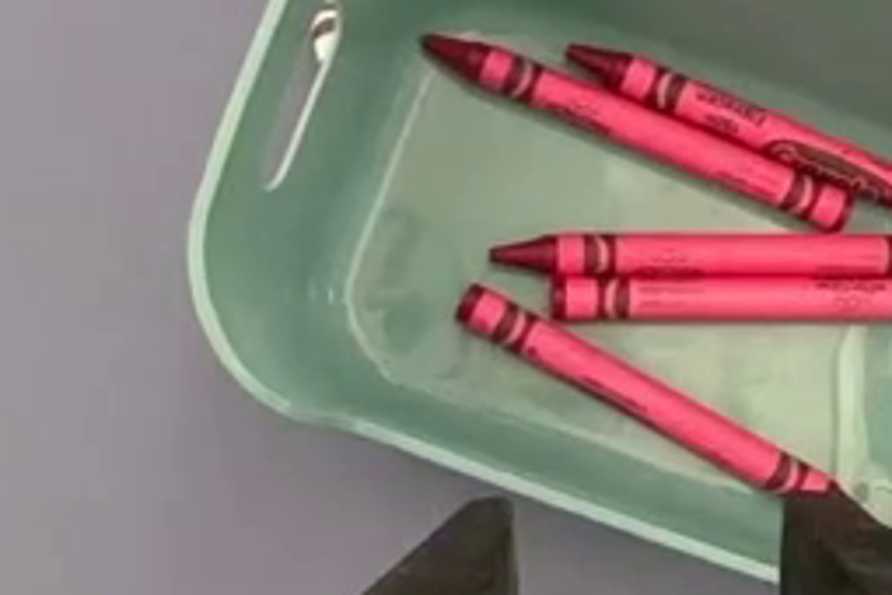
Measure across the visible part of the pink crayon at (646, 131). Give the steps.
Physical span: about 9.1 cm
Edge pixels: (424, 40), (848, 214)
Span in pixels = sqrt((848 - 424)^2 + (214 - 40)^2) = 458 px
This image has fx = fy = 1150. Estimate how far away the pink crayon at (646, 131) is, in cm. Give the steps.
Distance from the camera = focal length * physical span / span in pixels = 1150 * 9.1 / 458 = 22.8 cm
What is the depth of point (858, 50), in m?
0.21
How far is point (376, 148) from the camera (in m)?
0.23
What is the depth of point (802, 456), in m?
0.23
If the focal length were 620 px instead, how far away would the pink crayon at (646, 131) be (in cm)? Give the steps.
Distance from the camera = focal length * physical span / span in pixels = 620 * 9.1 / 458 = 12.3 cm
